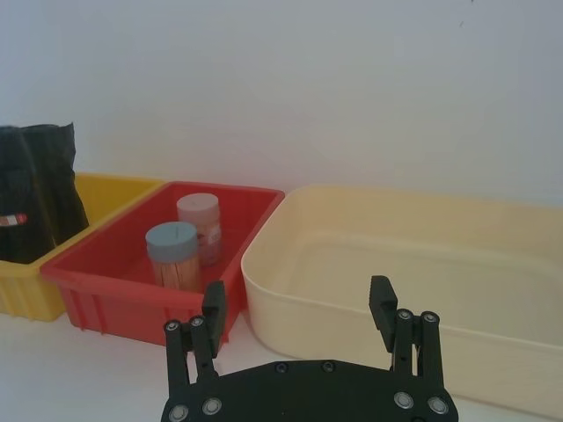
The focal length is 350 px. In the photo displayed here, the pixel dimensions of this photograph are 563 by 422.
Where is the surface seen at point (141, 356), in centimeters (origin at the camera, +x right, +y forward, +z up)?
(-12.7, 30.7, -13.0)

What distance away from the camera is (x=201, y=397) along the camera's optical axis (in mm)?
102

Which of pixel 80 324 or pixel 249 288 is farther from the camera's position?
pixel 80 324

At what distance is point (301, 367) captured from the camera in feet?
0.365

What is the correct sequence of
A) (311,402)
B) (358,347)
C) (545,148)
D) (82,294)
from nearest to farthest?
1. (311,402)
2. (358,347)
3. (82,294)
4. (545,148)

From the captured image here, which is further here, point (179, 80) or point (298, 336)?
point (179, 80)

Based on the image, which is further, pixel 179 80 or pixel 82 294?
pixel 179 80

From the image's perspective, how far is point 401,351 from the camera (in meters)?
0.132

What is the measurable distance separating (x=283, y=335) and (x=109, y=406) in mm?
145

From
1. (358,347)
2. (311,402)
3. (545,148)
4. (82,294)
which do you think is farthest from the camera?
(545,148)

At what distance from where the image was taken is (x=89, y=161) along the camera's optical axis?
0.599 m

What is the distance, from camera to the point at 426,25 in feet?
1.277

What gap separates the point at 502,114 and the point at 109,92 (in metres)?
0.552

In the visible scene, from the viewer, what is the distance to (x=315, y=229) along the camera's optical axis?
0.479 metres

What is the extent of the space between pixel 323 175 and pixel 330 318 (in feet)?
0.950

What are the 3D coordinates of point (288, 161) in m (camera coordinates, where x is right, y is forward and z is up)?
(0.009, 0.518, 0.074)

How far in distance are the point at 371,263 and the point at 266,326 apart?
0.605 feet

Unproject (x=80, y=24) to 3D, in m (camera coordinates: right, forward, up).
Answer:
(-0.294, 0.496, 0.271)

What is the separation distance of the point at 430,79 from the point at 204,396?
427 mm

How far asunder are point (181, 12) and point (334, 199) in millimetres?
325

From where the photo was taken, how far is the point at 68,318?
0.348 m

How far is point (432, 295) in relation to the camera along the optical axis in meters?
0.368

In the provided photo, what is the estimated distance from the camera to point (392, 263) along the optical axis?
0.421 metres
